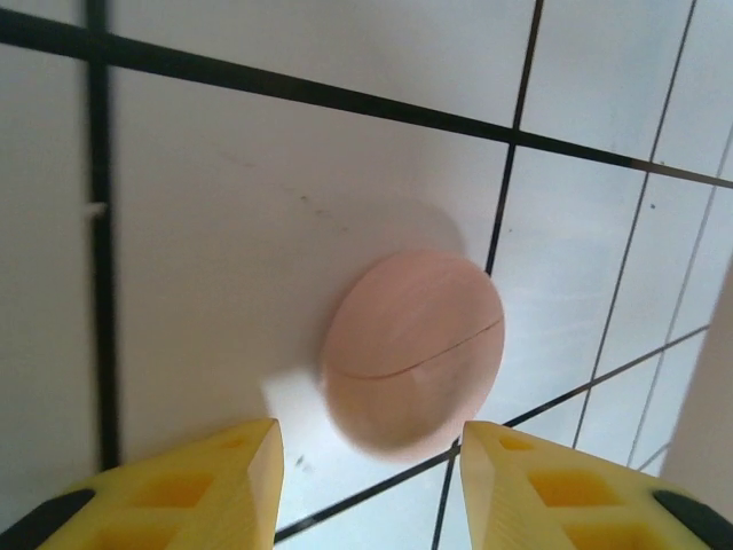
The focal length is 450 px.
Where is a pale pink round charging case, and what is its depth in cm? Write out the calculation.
Position in the image: (414, 346)
Edges: (372, 453), (451, 255)
Size in the image = sqrt((451 - 372)**2 + (453 - 255)**2) = 213 px
True size ~ 4.5 cm
Distance = focal length * true size / size in the image = 450 * 4.5 / 213 = 9.5 cm
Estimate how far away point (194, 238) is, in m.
0.076
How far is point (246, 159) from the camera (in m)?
0.078
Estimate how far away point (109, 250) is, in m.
0.068
